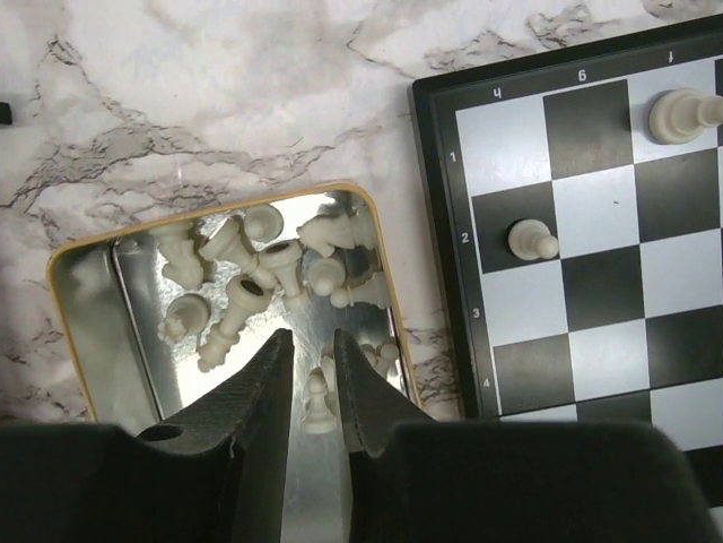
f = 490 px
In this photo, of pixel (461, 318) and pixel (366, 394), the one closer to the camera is pixel (366, 394).
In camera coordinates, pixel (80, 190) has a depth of 20cm.
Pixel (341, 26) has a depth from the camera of 20cm.
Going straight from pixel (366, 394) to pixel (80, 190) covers 18cm.
